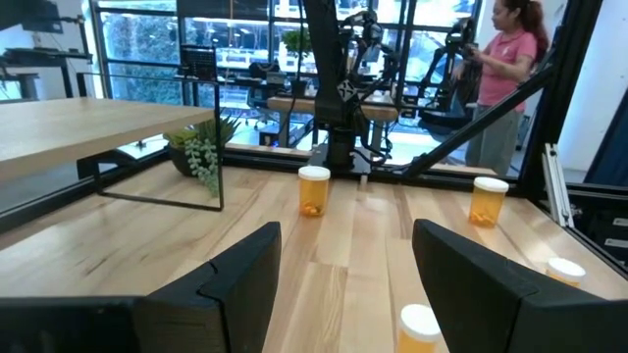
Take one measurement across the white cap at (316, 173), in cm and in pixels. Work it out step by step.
True size ~ 4.5 cm
Edge pixels: (298, 173), (330, 173)
Size in the image = 330 - 298 = 32 px
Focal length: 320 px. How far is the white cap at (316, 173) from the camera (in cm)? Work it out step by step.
Depth = focal length * true size / size in the image = 320 * 4.5 / 32 = 45.0 cm
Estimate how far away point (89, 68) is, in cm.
369.7
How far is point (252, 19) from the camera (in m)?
3.564
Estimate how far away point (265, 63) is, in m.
3.518
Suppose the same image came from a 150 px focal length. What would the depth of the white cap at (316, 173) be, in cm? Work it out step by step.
Depth = focal length * true size / size in the image = 150 * 4.5 / 32 = 21.1 cm
